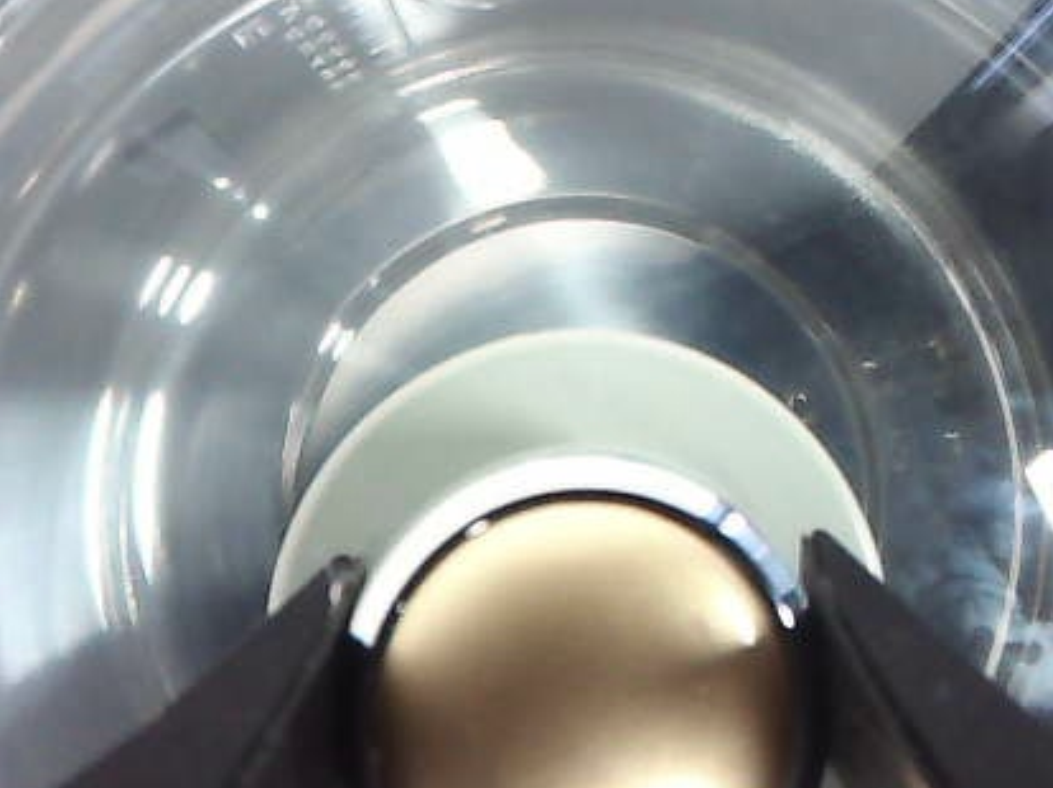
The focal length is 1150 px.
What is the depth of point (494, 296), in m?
0.259
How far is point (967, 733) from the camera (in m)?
0.077
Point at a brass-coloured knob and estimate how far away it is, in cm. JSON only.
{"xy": [586, 692], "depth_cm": 9.3}
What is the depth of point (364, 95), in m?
0.198
